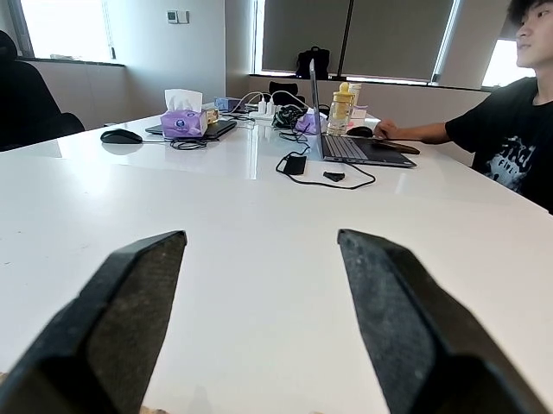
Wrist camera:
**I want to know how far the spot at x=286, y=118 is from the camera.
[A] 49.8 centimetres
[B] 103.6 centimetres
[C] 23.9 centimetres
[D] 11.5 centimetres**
B

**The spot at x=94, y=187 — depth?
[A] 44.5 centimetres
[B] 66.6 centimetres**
A

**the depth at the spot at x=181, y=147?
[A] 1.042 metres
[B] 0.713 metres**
B

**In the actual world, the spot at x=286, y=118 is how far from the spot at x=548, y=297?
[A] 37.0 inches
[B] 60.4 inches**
A

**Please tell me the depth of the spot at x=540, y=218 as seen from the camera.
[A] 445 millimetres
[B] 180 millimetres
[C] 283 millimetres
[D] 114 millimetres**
A

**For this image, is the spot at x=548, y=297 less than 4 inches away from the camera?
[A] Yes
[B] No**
B

